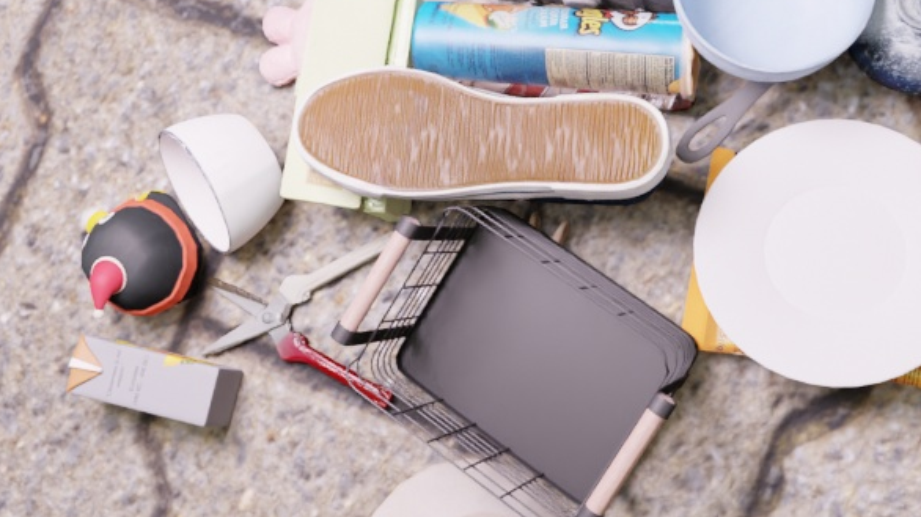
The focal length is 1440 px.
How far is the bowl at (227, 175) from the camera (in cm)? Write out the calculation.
Endpoints: (176, 123), (247, 243)
True span ≈ 11.6 cm
Span in pixels = √((247 - 176)² + (243 - 123)²) = 139 px
Depth = focal length × true span / span in pixels = 1440 × 11.6 / 139 = 120.2 cm
